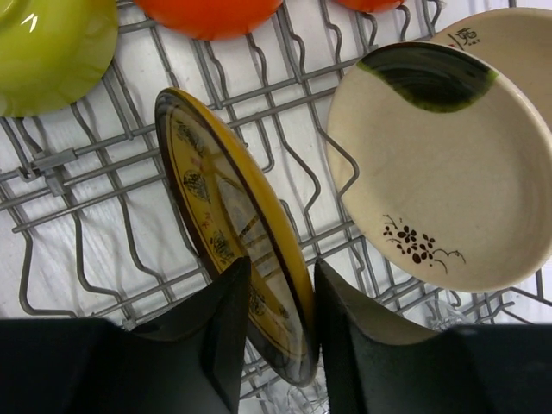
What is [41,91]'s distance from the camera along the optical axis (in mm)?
165

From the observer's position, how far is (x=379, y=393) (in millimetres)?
45

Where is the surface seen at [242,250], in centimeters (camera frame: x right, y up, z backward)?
(-2.3, -2.2, -19.7)

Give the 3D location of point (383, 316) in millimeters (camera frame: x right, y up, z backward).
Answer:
(24, -25, -80)

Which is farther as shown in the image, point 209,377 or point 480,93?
point 480,93

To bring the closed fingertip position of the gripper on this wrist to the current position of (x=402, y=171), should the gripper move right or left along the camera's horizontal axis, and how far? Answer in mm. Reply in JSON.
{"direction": "right", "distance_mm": 78}

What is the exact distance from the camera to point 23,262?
208 mm

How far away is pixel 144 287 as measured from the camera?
0.769 feet

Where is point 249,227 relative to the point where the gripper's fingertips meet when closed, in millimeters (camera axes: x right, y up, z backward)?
(-15, 10, -22)

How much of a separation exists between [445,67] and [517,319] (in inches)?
13.12

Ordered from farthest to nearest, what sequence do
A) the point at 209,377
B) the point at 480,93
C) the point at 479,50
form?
1. the point at 479,50
2. the point at 480,93
3. the point at 209,377

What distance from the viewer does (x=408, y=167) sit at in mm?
214

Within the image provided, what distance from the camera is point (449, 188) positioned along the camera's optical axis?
0.197 metres

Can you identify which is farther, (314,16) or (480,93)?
(314,16)

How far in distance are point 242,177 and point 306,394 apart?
25.5 centimetres

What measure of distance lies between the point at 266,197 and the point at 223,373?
54 millimetres

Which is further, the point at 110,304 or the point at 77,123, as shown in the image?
the point at 110,304

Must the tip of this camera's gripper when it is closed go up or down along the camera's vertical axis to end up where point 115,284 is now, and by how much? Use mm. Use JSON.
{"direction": "down", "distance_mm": 31}

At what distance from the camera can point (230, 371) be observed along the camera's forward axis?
8.2cm

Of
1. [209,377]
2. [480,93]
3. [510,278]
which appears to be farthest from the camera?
[510,278]

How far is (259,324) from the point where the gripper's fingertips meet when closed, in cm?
5.9

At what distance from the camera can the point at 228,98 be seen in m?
0.223

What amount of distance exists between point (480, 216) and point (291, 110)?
0.139 meters

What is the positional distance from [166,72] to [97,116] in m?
0.049

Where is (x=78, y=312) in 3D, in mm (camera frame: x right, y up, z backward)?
(-137, -67, -224)

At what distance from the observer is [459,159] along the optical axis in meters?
0.183

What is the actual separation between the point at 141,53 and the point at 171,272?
0.143 m
